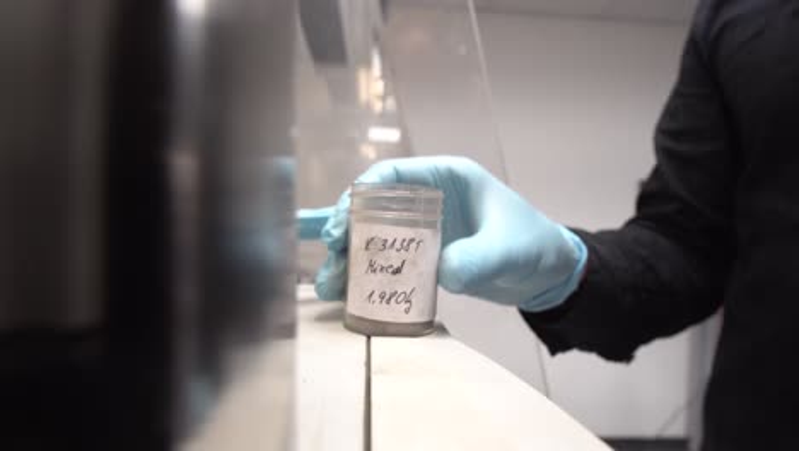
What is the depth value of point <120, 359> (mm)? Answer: 91
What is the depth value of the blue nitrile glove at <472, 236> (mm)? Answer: 388
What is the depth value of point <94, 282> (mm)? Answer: 89
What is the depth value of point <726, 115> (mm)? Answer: 445
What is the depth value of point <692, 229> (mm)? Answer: 445
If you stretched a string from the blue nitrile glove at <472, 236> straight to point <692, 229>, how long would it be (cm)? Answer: 18.8
